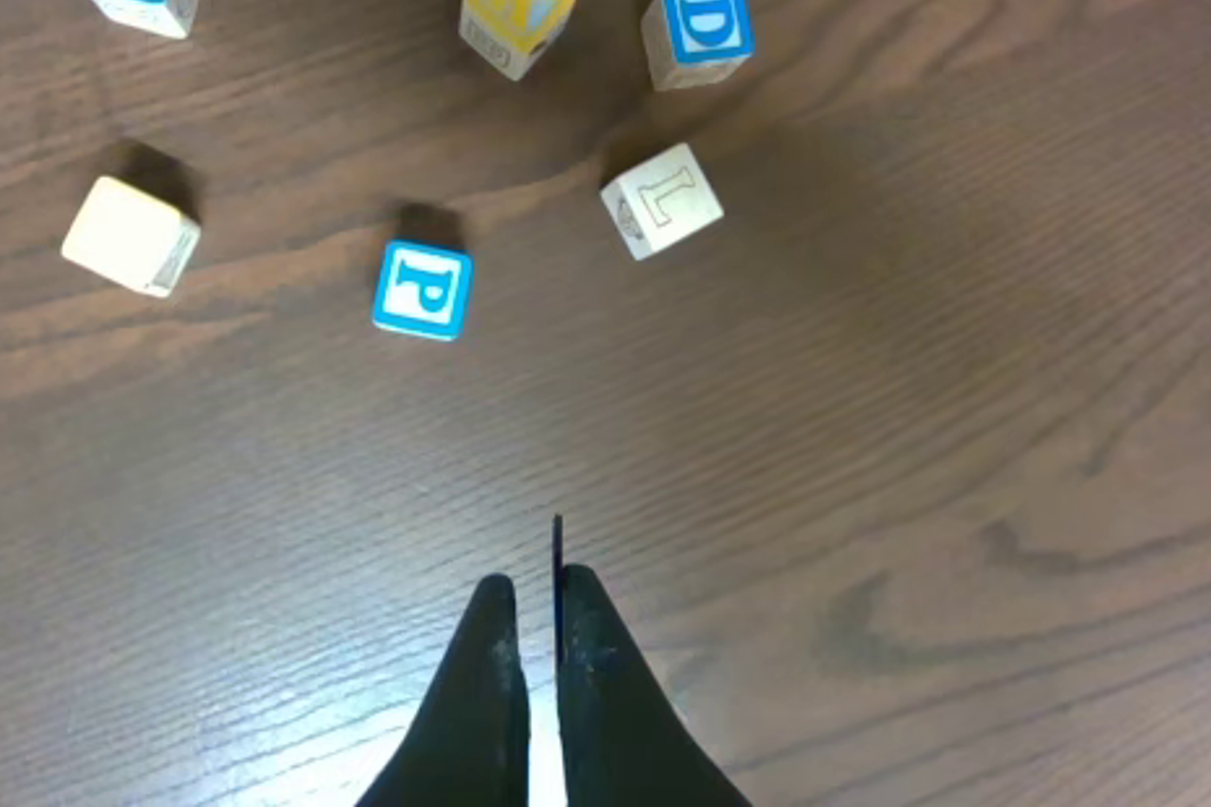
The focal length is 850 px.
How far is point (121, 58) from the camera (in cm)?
31.5
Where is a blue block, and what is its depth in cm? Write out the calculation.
Position in the image: (425, 285)
Opposite edges: (415, 335), (432, 248)
Size in the image = sqrt((432 - 415)^2 + (335 - 248)^2) = 89 px
Actual size: about 3.1 cm
Distance from the camera = focal length * actual size / size in the image = 850 * 3.1 / 89 = 29.6 cm
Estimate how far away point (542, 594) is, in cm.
32.5
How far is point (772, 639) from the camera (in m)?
0.335
